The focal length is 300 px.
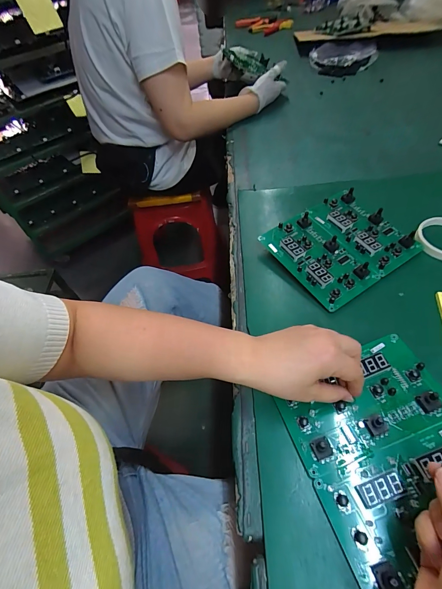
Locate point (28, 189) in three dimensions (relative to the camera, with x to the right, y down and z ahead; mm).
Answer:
(-791, -434, 1237)

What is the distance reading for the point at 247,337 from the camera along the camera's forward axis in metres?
0.31

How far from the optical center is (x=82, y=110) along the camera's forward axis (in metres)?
1.02

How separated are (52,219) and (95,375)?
1.26 metres

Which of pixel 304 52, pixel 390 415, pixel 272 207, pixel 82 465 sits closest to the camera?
pixel 82 465

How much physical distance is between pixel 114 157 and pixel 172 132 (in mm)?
414

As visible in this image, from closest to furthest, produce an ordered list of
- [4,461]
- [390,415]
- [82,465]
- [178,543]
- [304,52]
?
[4,461], [82,465], [390,415], [178,543], [304,52]

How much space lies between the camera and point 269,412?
1.141 feet

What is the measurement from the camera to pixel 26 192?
1.24 meters

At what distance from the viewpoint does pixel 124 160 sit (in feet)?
3.47

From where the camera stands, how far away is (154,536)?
39.6 cm

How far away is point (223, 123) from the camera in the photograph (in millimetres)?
797

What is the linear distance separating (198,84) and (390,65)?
0.63 meters

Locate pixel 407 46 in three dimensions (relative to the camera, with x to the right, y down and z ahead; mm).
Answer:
(675, -899, 1084)

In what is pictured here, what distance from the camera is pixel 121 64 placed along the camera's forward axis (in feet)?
2.23

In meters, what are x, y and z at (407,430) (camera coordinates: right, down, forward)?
(0.191, 0.139, 0.311)

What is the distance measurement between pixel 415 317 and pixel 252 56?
97.4cm

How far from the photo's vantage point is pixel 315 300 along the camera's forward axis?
434 millimetres

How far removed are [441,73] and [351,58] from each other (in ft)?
0.91

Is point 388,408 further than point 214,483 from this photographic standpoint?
No

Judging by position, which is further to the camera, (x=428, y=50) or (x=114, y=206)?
(x=114, y=206)

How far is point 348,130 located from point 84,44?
64.9cm

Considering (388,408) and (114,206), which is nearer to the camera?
(388,408)
